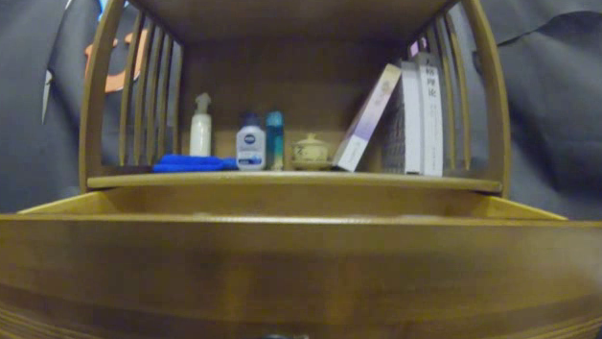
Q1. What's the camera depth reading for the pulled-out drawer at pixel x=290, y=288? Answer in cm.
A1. 14.6 cm

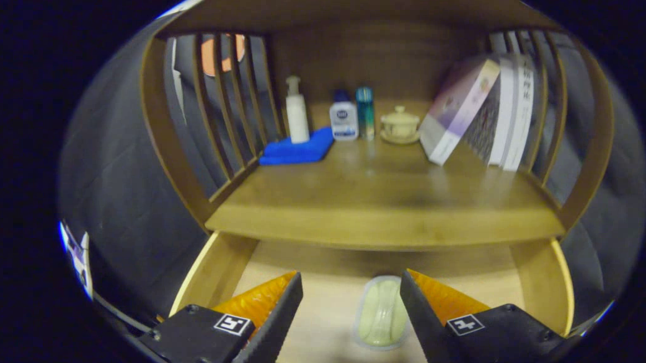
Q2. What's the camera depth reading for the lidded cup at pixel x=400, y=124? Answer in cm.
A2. 37.1 cm

